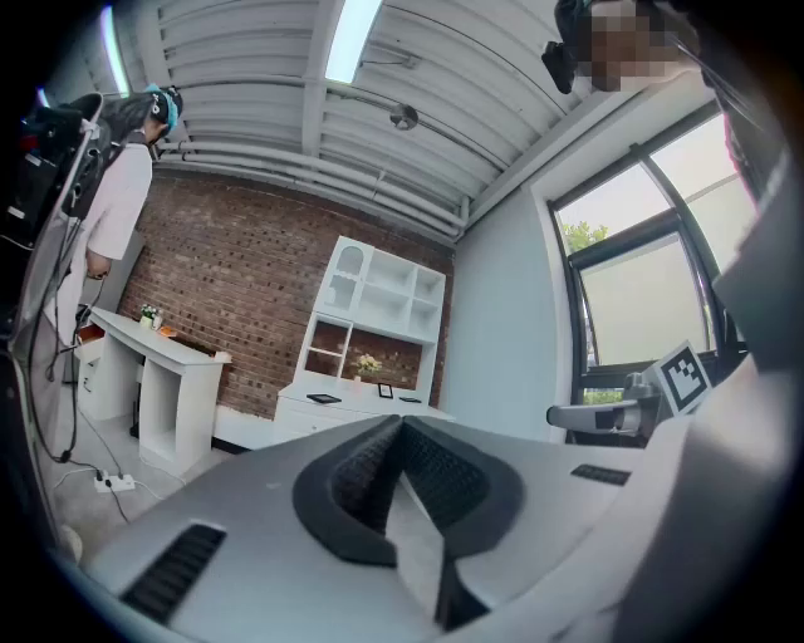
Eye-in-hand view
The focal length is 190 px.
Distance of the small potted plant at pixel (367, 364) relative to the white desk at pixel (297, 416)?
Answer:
67.3 centimeters.
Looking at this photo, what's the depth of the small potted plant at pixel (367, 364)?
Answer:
139.7 centimeters.
